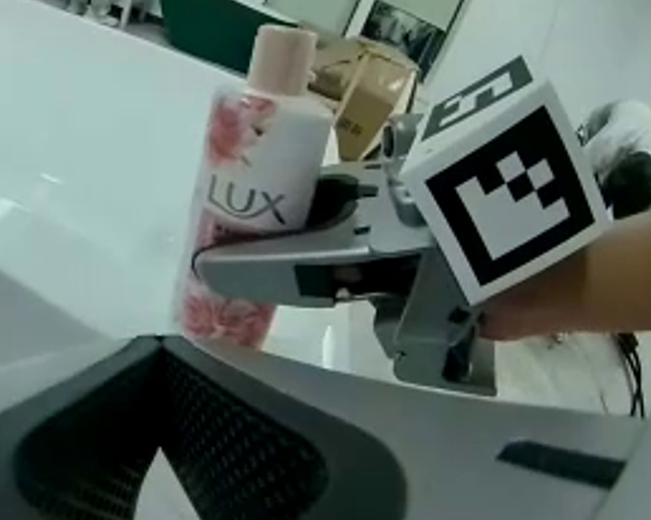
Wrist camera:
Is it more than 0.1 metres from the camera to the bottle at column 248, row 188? Yes.
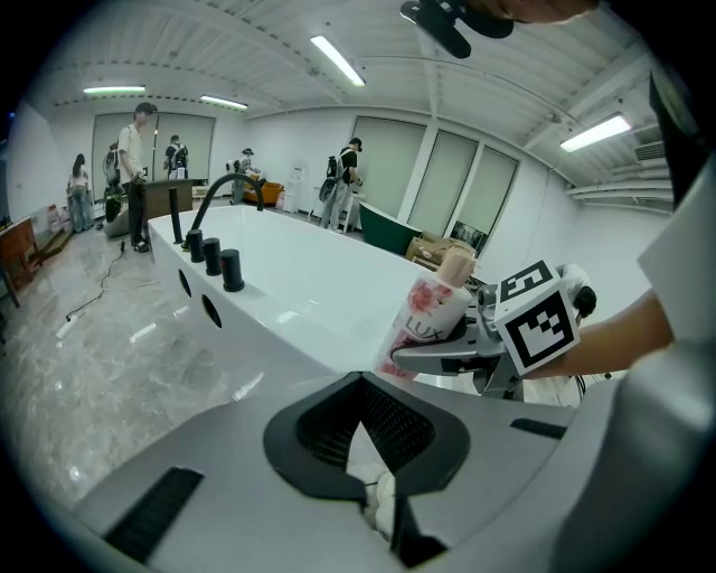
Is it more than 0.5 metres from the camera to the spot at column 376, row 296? Yes.
